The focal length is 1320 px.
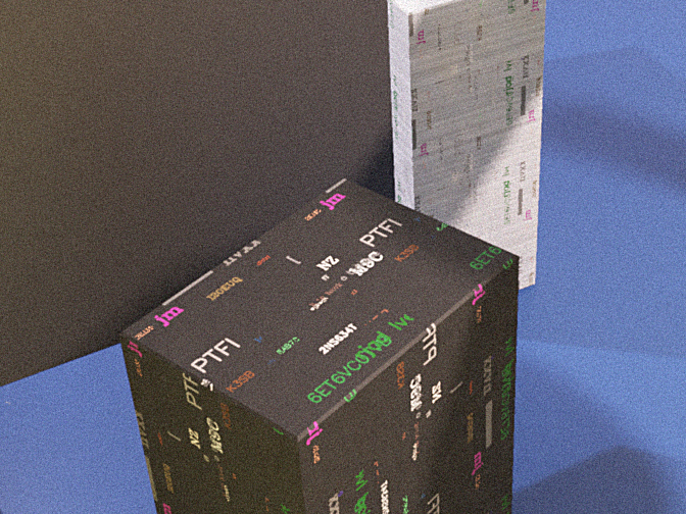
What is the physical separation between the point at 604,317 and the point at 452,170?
106 mm

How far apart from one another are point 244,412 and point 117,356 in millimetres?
286

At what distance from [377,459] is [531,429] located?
0.696 feet

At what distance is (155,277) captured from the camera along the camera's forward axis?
46.3 cm

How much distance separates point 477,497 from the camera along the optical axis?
0.409m

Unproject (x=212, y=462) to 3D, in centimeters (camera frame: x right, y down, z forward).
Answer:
(-3.5, 5.5, 35.4)

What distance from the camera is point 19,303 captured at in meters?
0.442

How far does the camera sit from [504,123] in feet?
1.846

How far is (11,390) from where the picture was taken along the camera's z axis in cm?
58.9

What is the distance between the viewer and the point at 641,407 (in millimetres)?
557

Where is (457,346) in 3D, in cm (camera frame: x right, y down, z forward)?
(3.2, 2.5, 36.2)

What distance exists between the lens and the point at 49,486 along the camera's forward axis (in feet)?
1.773

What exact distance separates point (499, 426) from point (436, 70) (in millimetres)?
181

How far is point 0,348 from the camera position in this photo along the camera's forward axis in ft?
1.469

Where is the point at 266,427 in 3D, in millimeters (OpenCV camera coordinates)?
(-19, 42, 324)

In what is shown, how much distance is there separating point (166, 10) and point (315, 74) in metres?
0.062

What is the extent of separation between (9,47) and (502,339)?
0.169 m

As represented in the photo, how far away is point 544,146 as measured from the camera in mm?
721
